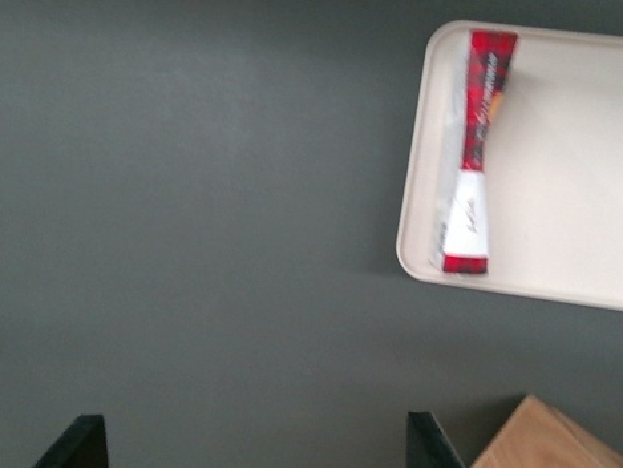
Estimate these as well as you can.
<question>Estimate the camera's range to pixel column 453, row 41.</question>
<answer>About 535 millimeters.</answer>
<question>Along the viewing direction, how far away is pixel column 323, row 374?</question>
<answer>The depth is 575 millimeters.</answer>
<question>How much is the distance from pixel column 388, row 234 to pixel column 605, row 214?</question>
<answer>~220 millimeters</answer>
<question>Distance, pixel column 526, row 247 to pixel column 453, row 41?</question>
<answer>Estimated: 225 millimeters.</answer>
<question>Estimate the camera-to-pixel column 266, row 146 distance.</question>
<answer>It's about 561 millimeters away.</answer>
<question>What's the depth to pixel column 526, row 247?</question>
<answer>Around 548 millimeters.</answer>
